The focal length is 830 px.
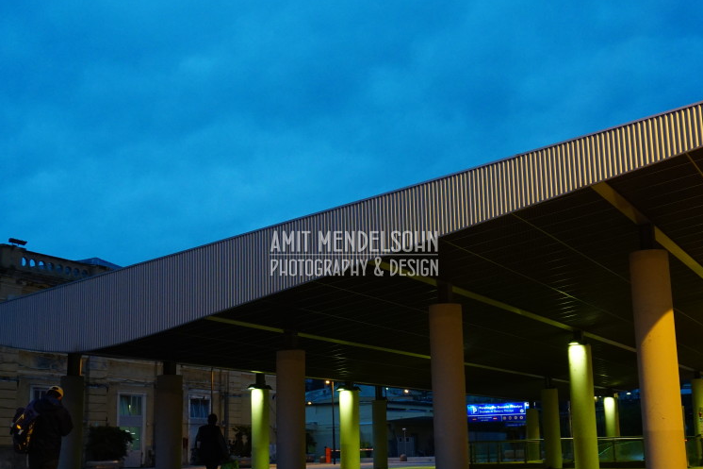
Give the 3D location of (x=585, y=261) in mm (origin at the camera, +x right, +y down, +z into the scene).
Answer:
(5416, 635, 19129)

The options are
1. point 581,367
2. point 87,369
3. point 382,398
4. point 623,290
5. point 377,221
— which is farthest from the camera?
point 87,369

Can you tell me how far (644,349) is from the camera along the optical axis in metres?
16.1

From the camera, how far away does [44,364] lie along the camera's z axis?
149ft

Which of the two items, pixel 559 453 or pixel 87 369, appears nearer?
pixel 559 453

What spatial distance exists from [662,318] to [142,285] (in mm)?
12094

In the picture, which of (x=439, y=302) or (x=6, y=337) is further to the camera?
(x=6, y=337)

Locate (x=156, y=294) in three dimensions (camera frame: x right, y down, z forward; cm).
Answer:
(-475, 148, 2021)

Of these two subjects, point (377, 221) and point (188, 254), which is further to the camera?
point (188, 254)

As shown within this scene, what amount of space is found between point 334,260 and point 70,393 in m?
11.8

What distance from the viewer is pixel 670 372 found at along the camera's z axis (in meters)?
15.9

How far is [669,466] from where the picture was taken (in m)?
15.5

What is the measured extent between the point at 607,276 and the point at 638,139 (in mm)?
8286

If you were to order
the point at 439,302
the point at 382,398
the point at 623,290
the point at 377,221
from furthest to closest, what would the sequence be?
the point at 382,398, the point at 623,290, the point at 439,302, the point at 377,221

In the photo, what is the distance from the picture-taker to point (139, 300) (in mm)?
20567

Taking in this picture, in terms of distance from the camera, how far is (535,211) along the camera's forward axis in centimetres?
1489

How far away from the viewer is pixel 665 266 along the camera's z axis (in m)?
16.4

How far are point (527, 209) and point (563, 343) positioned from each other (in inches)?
721

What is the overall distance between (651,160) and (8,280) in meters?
39.1

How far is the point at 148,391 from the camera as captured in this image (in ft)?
171

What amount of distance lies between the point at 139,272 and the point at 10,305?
4956 mm

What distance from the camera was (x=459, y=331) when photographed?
61.5ft

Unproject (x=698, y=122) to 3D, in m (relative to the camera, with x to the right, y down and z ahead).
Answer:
(5.20, -1.68, 12.43)
